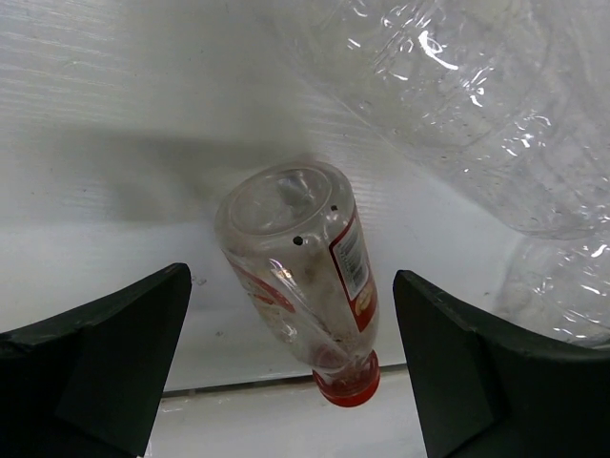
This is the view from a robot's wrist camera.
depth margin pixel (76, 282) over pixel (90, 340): 3.3 in
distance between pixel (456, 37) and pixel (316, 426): 10.6 in
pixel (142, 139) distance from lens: 5.7 in
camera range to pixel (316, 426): 11.2 in
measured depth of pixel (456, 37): 6.4 in
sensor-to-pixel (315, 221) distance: 5.2 in
